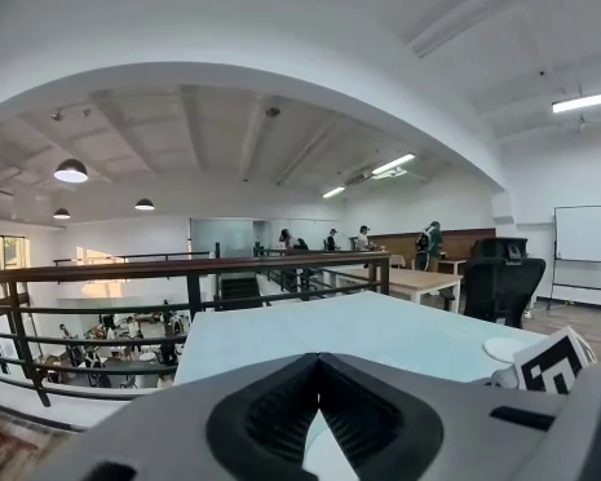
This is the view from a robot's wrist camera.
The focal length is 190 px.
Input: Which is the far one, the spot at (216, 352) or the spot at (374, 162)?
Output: The spot at (374, 162)
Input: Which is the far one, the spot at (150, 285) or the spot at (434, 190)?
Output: The spot at (150, 285)
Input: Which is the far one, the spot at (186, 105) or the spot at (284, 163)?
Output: The spot at (284, 163)
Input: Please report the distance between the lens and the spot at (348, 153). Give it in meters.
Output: 4.64 meters
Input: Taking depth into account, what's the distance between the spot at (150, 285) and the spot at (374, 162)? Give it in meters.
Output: 7.29 meters
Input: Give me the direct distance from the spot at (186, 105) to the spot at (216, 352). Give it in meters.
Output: 4.29 meters
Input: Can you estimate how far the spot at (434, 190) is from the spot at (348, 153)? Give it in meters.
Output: 2.38 meters
